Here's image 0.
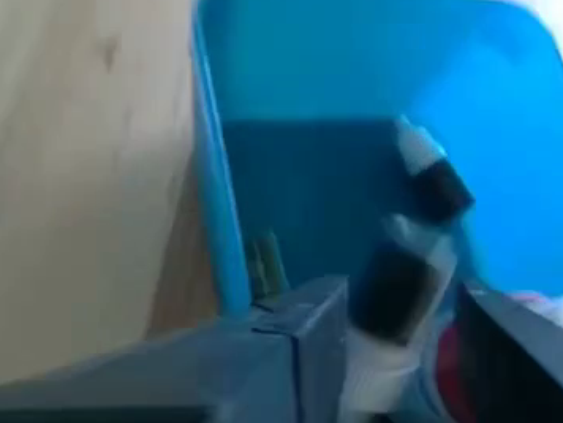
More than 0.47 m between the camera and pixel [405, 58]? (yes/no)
No.
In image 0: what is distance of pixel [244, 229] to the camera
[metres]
0.187
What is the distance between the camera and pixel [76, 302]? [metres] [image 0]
0.167
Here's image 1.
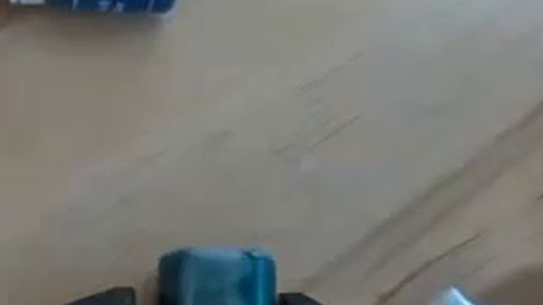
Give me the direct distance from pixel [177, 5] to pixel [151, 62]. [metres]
0.013
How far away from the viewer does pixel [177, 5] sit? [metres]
0.127
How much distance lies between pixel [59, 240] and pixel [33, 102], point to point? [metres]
0.025
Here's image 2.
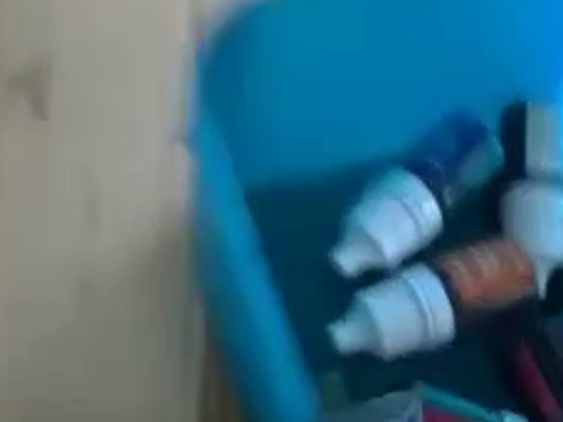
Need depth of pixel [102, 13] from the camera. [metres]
0.190
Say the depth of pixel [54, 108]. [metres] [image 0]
0.186
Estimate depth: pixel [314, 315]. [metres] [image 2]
0.179
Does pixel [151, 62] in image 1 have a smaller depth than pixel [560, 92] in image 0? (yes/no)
Yes.
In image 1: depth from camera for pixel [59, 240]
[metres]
0.105
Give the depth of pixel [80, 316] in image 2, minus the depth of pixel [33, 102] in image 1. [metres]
0.059
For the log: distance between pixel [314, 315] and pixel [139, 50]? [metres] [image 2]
0.069
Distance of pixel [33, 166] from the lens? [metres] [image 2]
0.177
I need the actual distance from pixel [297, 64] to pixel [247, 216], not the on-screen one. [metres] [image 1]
0.032
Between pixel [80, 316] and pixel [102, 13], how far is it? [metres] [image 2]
0.067
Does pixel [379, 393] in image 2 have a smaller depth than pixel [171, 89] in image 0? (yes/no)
Yes.
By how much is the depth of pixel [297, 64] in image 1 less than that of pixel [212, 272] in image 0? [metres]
0.050
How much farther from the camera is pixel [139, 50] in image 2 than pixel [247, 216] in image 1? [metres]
0.073
